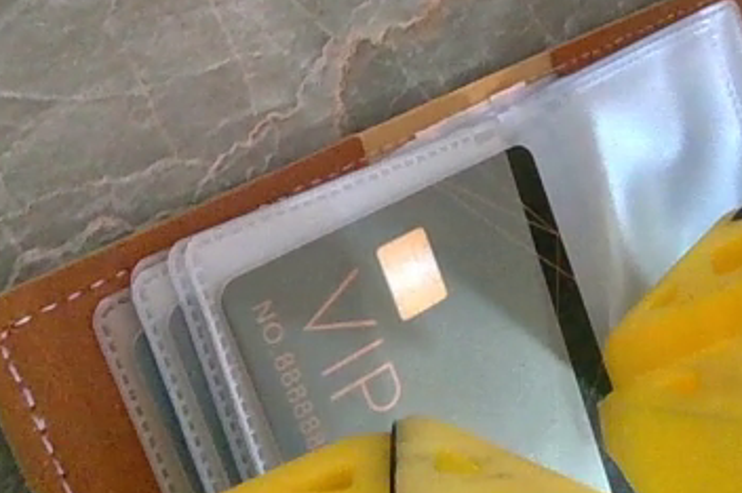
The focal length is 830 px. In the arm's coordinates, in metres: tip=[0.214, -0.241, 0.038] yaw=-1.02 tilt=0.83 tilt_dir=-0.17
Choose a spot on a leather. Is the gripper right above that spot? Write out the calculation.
Leather: at (34, 352)
Where the gripper would land: (323, 439)
Offset right in the picture ≈ -0.035 m
Offset up in the picture ≈ 0.013 m
Picture right, in the arm's axes = (cos(yaw), sin(yaw)) = (cos(-1.02), sin(-1.02)) = (0.523, -0.852)
Picture up, in the arm's axes = (-sin(yaw), cos(yaw)) = (0.852, 0.523)
Move = offset right · picture right + offset up · picture up = -0.035 · (0.523, -0.852) + 0.013 · (0.852, 0.523) = (-0.007, 0.037) m
New position = tip + move = (0.214, -0.241) + (-0.007, 0.037) = (0.207, -0.204) m
Distance to move = √((-0.007)² + 0.037²) = 0.038 m
Lined up (within 0.02 m)? 0.038 ≥ 0.02, so no
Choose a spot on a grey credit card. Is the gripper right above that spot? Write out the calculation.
Grey credit card: at (437, 306)
Where the gripper would land: (323, 439)
Offset right in the picture ≈ 0.019 m
Offset up in the picture ≈ 0.017 m
Picture right, in the arm's axes = (cos(yaw), sin(yaw)) = (cos(-1.02), sin(-1.02)) = (0.523, -0.852)
Picture up, in the arm's axes = (-sin(yaw), cos(yaw)) = (0.852, 0.523)
Move = offset right · picture right + offset up · picture up = 0.019 · (0.523, -0.852) + 0.017 · (0.852, 0.523) = (0.024, -0.007) m
New position = tip + move = (0.214, -0.241) + (0.024, -0.007) = (0.238, -0.248) m
Distance to move = √(0.024² + (-0.007)²) = 0.025 m
Lined up (within 0.02 m)? 0.025 ≥ 0.02, so no
